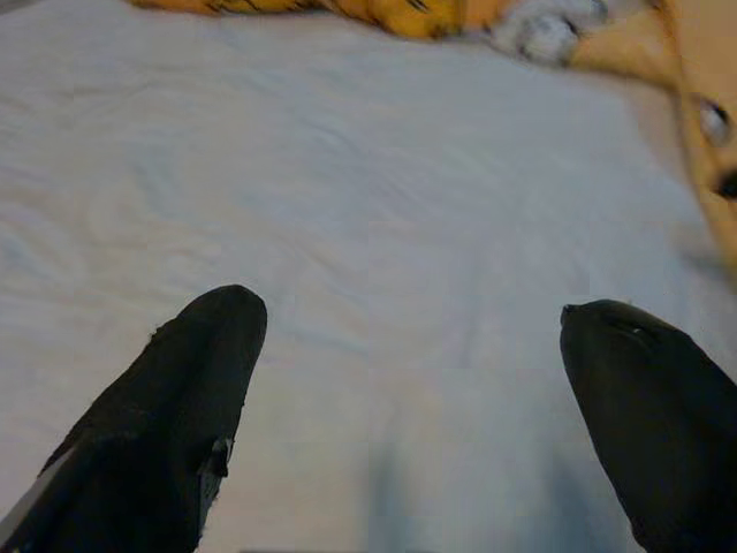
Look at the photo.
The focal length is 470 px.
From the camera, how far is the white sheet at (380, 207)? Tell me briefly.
32.6 cm from the camera.
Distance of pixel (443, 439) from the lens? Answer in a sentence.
It's 22.7 cm away.
